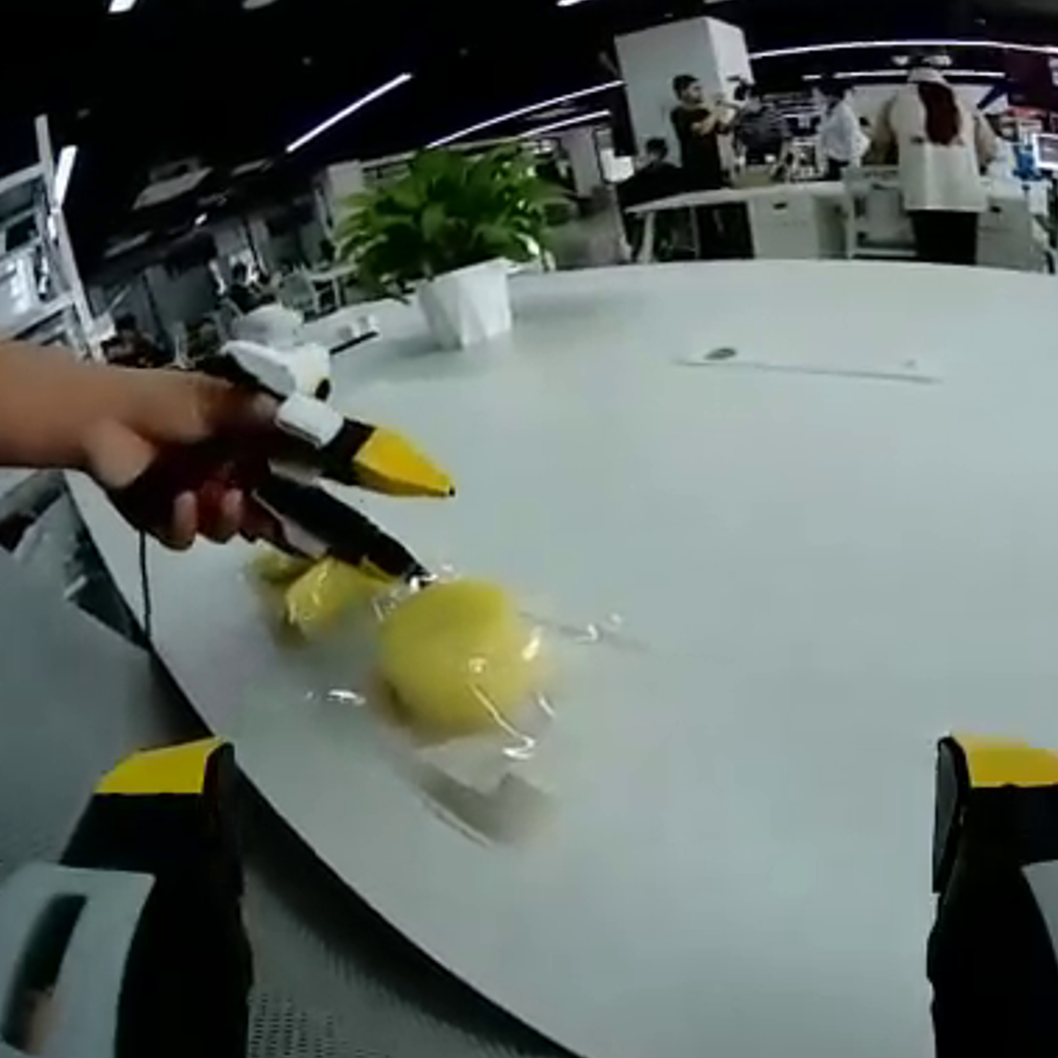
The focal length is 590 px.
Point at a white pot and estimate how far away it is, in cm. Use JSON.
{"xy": [462, 305], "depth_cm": 86.4}
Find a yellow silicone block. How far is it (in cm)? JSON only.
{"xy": [462, 662], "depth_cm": 25.2}
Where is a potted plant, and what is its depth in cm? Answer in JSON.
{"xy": [436, 235], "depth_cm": 76.0}
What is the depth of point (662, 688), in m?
0.267
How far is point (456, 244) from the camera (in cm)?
80.5
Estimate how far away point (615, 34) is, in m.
4.568
